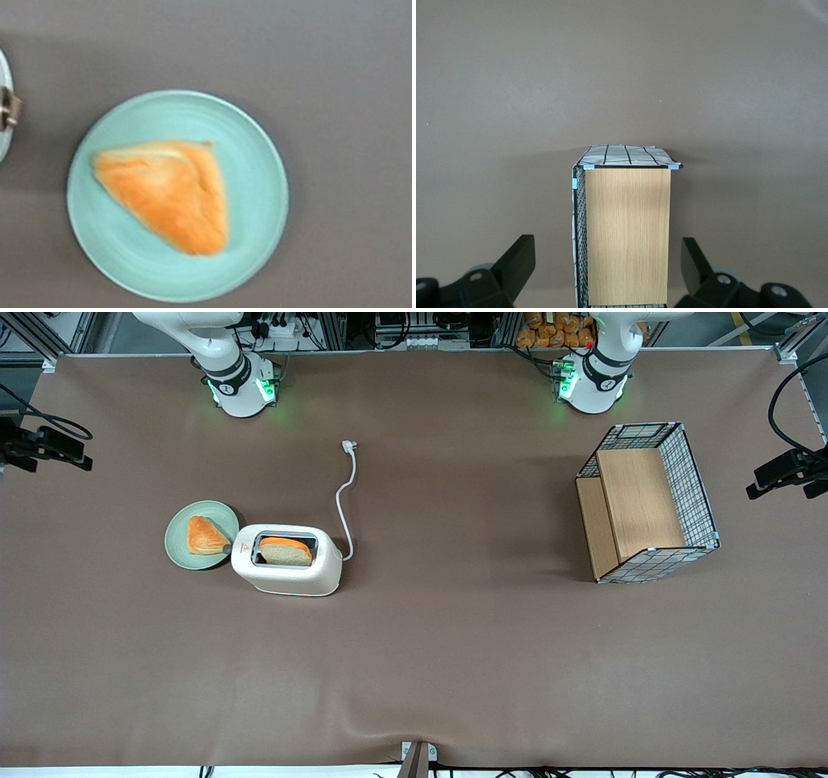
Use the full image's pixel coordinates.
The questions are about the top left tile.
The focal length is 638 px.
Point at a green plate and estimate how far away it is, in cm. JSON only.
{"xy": [122, 255], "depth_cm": 60.8}
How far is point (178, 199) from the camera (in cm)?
55.7
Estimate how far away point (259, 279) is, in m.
0.625
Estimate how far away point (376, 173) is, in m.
0.597
